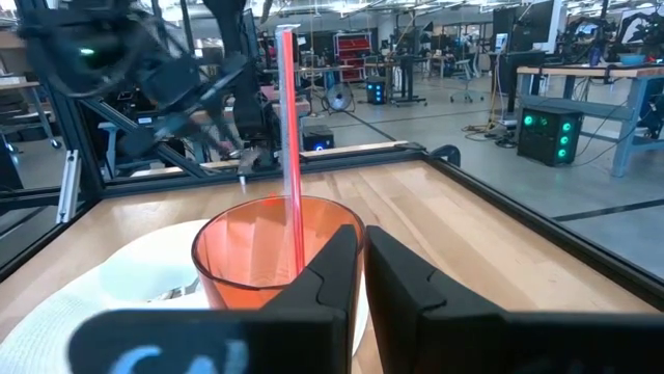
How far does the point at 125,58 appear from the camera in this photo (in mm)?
358

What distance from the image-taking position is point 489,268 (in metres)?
0.393

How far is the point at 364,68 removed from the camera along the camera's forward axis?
4905mm

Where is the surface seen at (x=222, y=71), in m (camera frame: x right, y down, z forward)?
(-0.141, -0.148, 0.433)

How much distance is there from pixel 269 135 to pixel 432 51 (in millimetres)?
4901

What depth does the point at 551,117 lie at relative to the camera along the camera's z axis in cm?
295.1

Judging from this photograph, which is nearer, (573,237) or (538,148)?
(573,237)

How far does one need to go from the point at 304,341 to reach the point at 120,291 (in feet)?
1.509

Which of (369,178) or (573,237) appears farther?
(369,178)

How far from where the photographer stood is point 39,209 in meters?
0.741

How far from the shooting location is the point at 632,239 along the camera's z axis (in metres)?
1.891

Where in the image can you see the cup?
(277, 249)

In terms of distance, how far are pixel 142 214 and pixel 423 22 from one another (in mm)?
5087

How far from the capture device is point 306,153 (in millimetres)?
910

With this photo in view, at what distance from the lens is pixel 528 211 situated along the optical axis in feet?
1.619

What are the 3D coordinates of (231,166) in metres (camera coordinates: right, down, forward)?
(-0.252, -0.049, 0.849)

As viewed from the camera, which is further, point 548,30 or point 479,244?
point 548,30

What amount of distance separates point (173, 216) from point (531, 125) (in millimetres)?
3414
